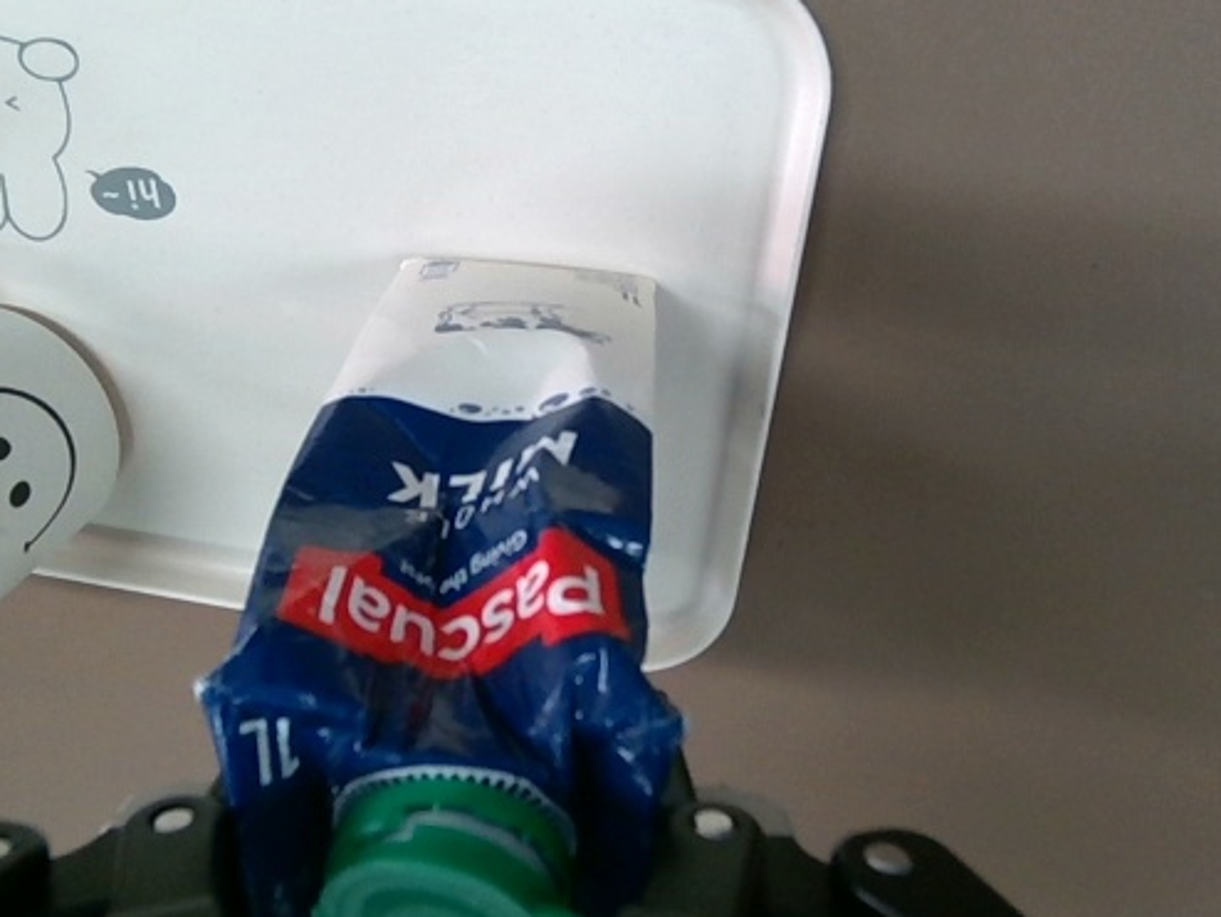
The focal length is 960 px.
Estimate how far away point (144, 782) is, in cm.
39.4
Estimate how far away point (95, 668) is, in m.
0.374
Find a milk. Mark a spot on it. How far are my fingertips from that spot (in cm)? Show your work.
Where the fingertips would meet: at (474, 742), depth ≈ 16.4 cm
Milk: at (456, 540), depth ≈ 14.0 cm
Forward = object depth - fingertip depth = 14.0 - 16.4 = -2.4 cm
Right of the fingertips ≈ -0.1 cm
Down from the fingertips ≈ -3.8 cm
Total distance = sqrt(forward^2 + right^2 + down^2) = sqrt((-2.4)^2 + (-0.1)^2 + (-3.8)^2) = 4.5 cm
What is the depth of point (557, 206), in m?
0.277
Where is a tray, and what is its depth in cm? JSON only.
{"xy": [362, 95], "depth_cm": 27.4}
